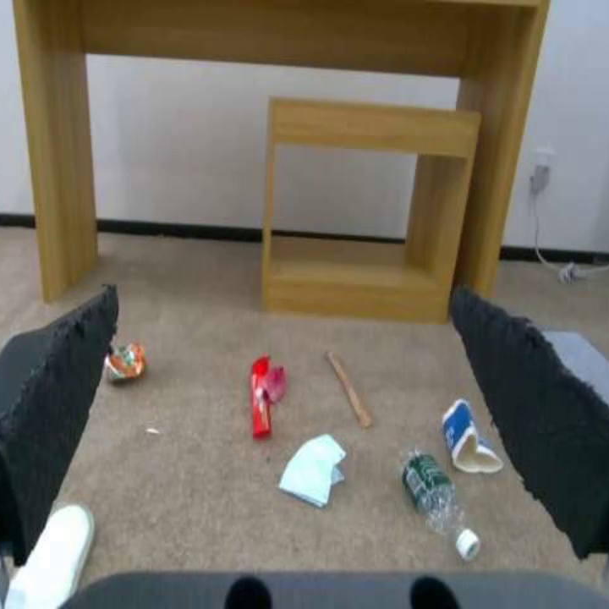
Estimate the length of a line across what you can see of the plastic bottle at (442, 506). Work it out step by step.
Physical size ≈ 5.6 cm
Edge pixels: (424, 516), (455, 499)
Size in the image = √((455 − 424)² + (516 − 499)²) = 35 px
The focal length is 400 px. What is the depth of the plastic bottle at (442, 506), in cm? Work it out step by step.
Depth = focal length × physical size ÷ size in the image = 400 × 5.6 ÷ 35 = 64.0 cm
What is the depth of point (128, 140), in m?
1.739
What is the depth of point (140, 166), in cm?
176.5
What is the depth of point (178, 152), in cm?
175.1
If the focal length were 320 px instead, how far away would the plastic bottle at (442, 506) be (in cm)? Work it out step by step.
Depth = focal length × physical size ÷ size in the image = 320 × 5.6 ÷ 35 = 51.2 cm
